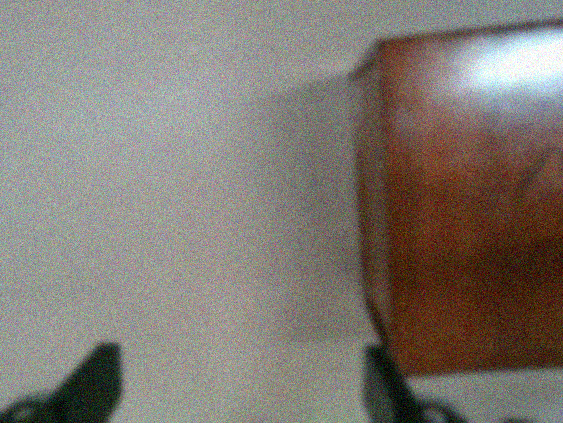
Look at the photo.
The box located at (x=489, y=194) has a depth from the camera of 403 mm.
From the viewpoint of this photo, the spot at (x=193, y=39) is 590 mm away.
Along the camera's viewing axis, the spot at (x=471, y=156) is 397 mm out.
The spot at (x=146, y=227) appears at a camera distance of 643 mm.
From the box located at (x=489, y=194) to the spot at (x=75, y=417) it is 394 mm.
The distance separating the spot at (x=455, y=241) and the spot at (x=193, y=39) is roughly 446 mm.
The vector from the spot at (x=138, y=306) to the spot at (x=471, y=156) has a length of 535 mm.
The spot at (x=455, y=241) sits 412 mm from the camera.
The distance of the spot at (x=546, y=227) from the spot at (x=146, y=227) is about 524 mm.
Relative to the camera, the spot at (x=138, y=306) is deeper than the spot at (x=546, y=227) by 260 mm.
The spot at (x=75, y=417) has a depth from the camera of 114 mm.
